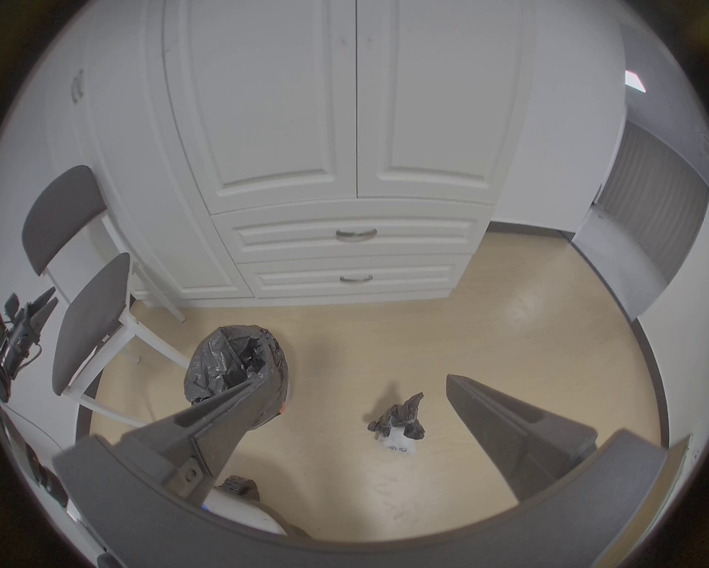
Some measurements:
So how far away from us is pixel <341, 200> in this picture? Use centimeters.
43.8 cm
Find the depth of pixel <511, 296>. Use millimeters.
789 mm
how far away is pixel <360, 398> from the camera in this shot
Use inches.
21.3 in
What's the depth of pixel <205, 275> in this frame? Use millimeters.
593 mm
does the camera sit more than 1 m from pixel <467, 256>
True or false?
false
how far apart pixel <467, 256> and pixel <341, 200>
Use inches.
18.0 in
